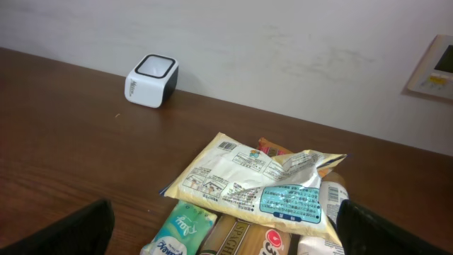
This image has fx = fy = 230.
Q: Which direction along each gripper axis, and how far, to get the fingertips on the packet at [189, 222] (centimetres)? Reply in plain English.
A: 3.9 cm left, 13.0 cm down and 11.3 cm forward, gripper frame.
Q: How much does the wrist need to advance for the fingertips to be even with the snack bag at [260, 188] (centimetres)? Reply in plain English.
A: About 13.5 cm, forward only.
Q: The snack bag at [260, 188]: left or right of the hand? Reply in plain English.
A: Right, I think.
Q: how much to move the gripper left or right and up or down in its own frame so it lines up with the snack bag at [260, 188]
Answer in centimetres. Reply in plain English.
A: To center the snack bag at [260, 188] on the tool axis, the gripper moves 3.9 cm right and 9.9 cm down.
